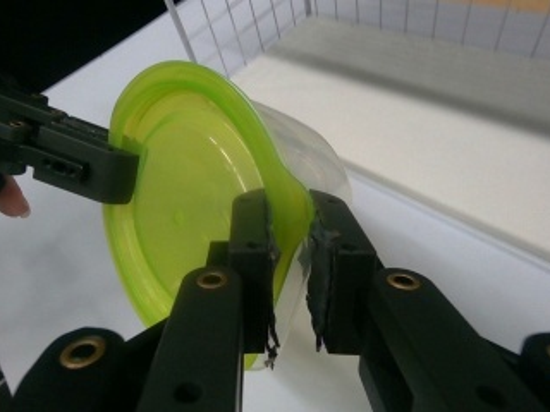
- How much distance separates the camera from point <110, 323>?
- approximately 24.2 centimeters
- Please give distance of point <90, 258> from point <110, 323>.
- approximately 6.3 centimeters
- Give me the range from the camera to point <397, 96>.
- approximately 30.0 centimeters
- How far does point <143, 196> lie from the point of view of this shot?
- approximately 15.2 centimeters
